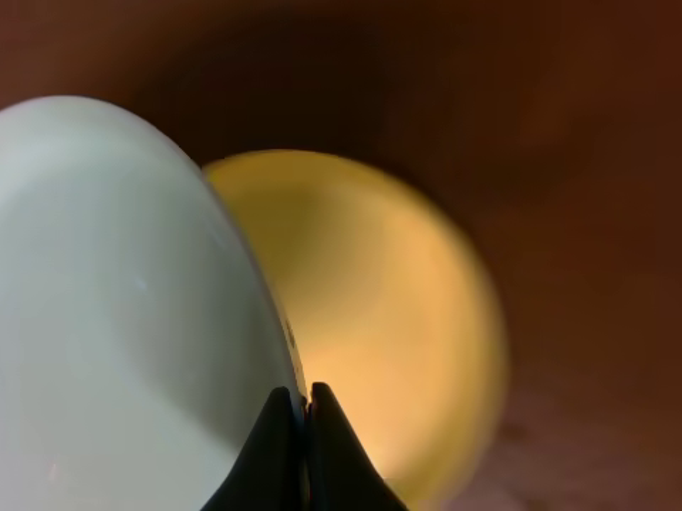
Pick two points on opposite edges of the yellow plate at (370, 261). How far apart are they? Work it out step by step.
Actual size ≈ 16.7 cm
Opposite edges: (313, 154), (467, 475)
Size in pixels = √((467 - 313)² + (475 - 154)²) = 356 px
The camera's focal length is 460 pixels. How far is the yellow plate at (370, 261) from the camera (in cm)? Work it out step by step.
Depth = focal length · actual size / size in pixels = 460 · 16.7 / 356 = 21.6 cm
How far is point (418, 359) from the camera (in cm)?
21.6
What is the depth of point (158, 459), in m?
0.111
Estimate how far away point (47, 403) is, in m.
0.126
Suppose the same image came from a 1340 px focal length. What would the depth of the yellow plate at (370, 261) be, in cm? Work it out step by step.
Depth = focal length · actual size / size in pixels = 1340 · 16.7 / 356 = 62.9 cm
